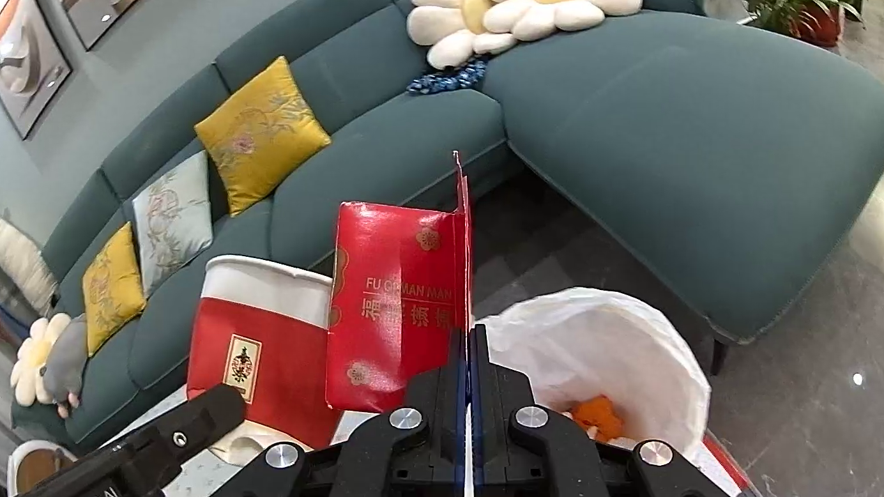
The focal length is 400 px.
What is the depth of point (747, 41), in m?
0.680
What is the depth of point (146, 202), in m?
1.118
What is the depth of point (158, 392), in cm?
91.1
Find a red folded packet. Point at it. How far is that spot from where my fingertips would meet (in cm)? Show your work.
Where the fingertips would meet: at (472, 352), depth ≈ 12.9 cm
Red folded packet: at (397, 305), depth ≈ 14.6 cm
Ahead = object depth - fingertip depth = 14.6 - 12.9 = 1.7 cm
Right of the fingertips ≈ -2.8 cm
Down from the fingertips ≈ -1.3 cm
Distance = √(ahead² + right² + down²) = √(1.7² + (-2.8)² + (-1.3)²) = 3.5 cm
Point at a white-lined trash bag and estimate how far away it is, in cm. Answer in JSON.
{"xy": [602, 350], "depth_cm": 39.7}
